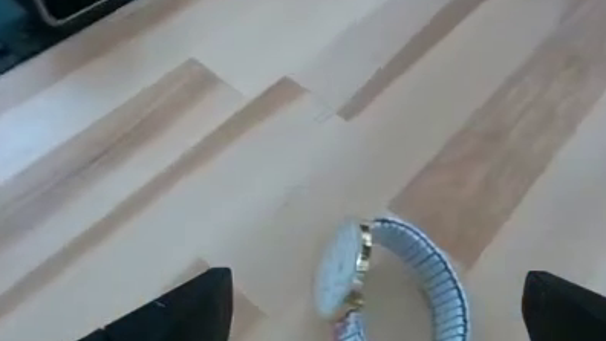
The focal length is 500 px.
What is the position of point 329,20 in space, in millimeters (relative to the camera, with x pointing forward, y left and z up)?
(291, -16, 85)

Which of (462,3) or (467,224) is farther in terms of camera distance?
(462,3)

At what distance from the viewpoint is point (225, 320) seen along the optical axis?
0.326 feet

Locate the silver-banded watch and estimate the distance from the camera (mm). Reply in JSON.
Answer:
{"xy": [389, 297], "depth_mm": 203}

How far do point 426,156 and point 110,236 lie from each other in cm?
14.9

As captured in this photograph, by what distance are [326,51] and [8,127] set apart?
6.32 inches

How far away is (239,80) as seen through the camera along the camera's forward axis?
0.862 feet

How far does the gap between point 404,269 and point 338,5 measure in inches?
6.56

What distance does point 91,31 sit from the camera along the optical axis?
10.85 inches

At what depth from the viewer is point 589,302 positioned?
0.083m

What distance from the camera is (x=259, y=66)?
0.881ft

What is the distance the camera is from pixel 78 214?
0.217 metres

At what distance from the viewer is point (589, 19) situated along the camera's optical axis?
0.308 meters

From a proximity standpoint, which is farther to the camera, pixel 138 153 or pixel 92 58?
pixel 92 58

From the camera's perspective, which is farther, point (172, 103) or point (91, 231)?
point (172, 103)

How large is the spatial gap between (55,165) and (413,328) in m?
0.172

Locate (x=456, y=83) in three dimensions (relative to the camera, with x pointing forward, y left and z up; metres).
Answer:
(0.271, -0.084, 0.047)

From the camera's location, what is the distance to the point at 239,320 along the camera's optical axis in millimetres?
196
